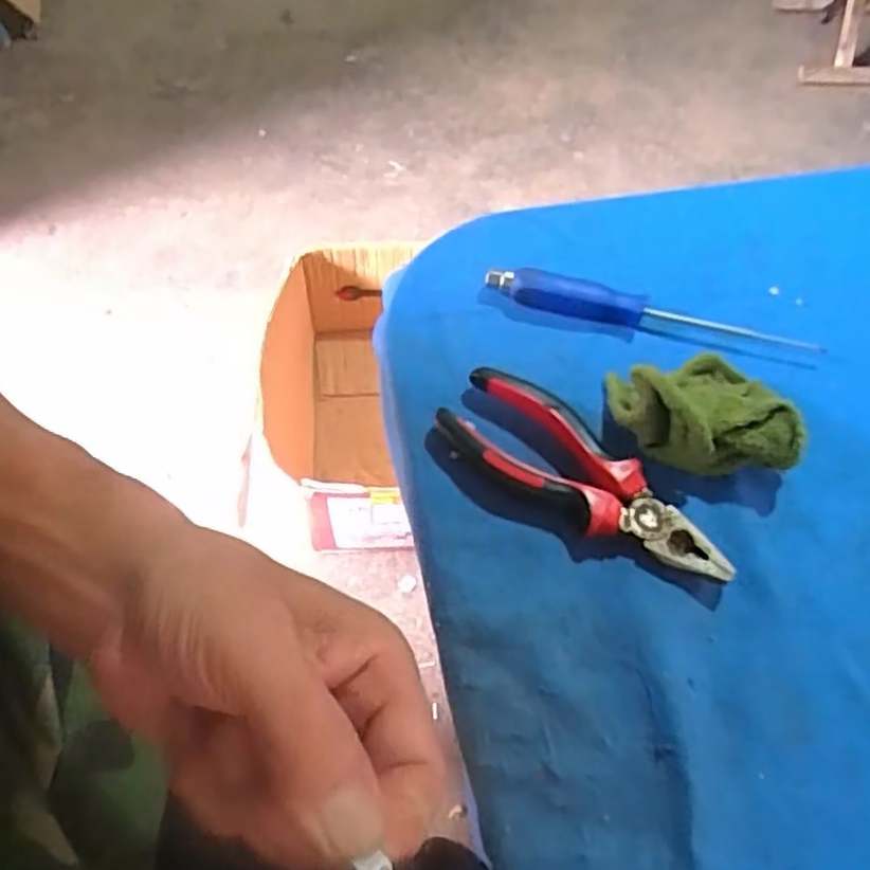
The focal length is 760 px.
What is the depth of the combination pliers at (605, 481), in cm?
38.4
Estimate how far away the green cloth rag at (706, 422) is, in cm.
39.2
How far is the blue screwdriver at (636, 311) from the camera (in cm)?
43.8
